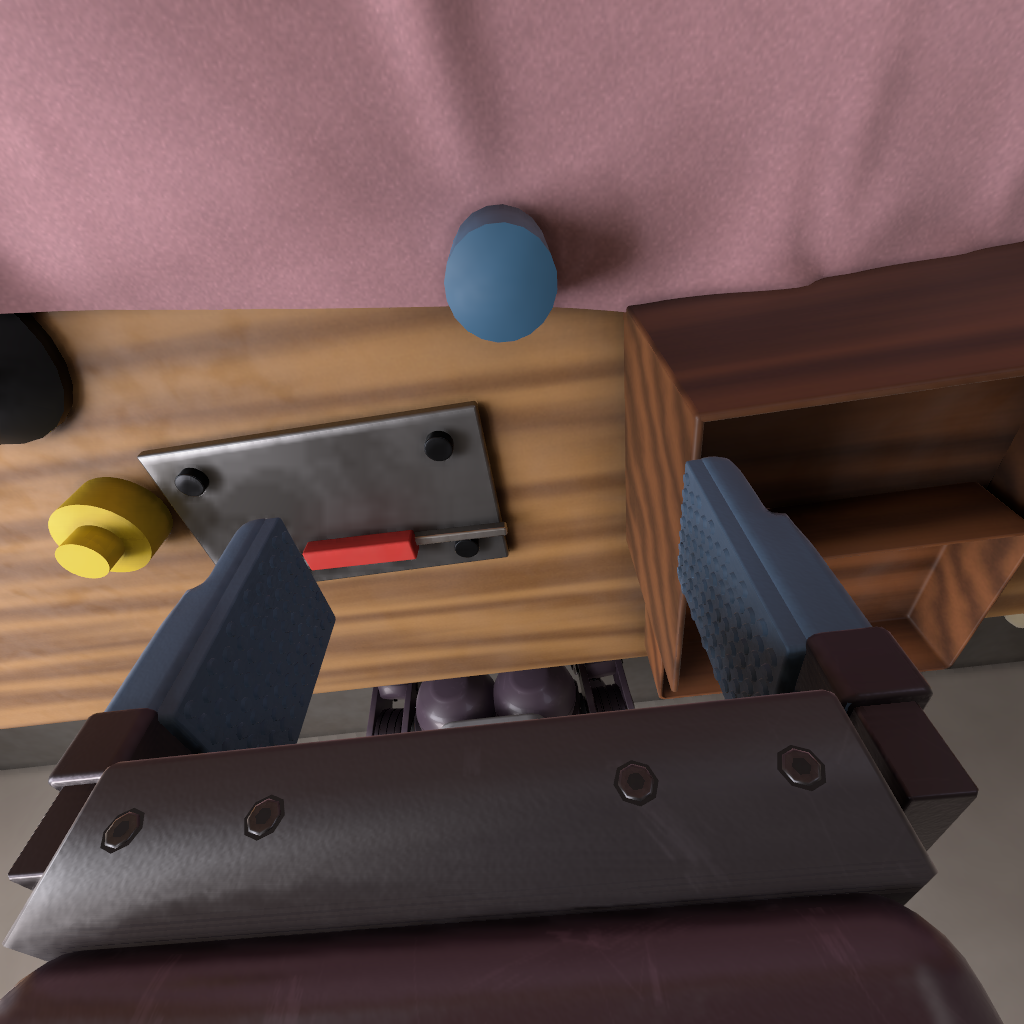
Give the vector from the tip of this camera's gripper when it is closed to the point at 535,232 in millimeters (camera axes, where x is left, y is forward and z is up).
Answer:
(-15, 90, 129)

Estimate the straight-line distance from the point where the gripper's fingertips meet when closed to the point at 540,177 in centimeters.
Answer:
20.3

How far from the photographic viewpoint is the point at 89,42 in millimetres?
210

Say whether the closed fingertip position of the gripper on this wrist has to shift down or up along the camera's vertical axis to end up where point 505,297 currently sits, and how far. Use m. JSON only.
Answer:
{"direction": "up", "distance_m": 0.103}

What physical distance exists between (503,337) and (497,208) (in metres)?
0.061

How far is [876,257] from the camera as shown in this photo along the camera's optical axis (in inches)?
10.22

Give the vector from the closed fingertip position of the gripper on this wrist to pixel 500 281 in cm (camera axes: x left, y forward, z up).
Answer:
(0.0, 8.9, 10.8)

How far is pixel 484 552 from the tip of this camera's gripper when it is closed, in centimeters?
25.7

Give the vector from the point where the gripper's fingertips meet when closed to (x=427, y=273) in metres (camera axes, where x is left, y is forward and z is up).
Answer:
(0.039, 0.138, 0.134)

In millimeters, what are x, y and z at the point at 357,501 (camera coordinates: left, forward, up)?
(106, 353, 7)

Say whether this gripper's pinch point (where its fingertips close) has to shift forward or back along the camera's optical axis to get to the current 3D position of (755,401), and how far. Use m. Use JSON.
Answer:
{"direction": "forward", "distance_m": 0.051}

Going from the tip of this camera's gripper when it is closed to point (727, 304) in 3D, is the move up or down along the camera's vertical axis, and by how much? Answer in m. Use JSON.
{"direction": "up", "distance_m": 0.112}

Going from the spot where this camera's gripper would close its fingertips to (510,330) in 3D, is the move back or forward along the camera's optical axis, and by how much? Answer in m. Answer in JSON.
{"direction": "forward", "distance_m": 0.105}

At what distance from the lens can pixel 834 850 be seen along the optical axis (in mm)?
50

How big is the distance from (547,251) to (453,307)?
47mm

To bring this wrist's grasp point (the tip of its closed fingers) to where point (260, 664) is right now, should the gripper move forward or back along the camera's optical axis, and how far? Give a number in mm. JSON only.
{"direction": "back", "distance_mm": 25}

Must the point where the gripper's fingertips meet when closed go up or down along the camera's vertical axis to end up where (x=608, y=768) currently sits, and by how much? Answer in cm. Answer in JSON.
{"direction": "down", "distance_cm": 2.0}

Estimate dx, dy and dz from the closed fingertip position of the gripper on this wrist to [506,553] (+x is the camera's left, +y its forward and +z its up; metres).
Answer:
(-0.001, 0.258, -0.022)

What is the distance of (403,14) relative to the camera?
0.203m

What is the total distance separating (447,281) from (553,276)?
46mm
